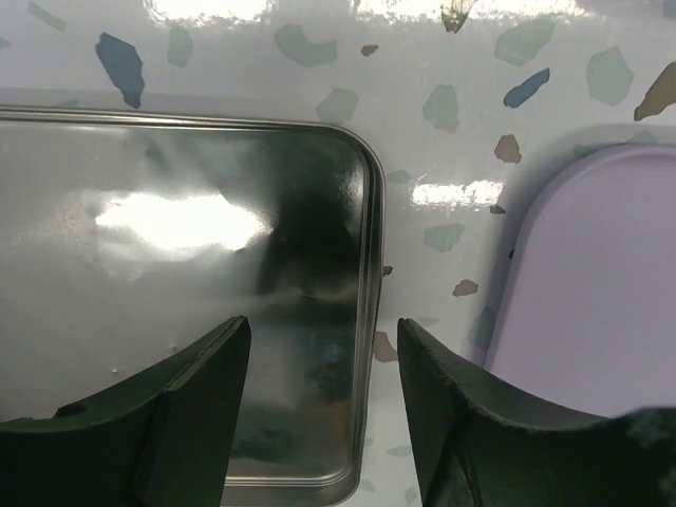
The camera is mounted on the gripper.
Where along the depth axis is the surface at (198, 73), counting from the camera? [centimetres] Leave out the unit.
13.0

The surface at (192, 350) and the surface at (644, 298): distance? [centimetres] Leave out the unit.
17.2

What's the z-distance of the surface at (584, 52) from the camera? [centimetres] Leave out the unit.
12.9

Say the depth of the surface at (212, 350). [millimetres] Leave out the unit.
107

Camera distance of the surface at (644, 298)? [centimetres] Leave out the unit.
16.6

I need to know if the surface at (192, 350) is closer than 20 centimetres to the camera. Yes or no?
Yes

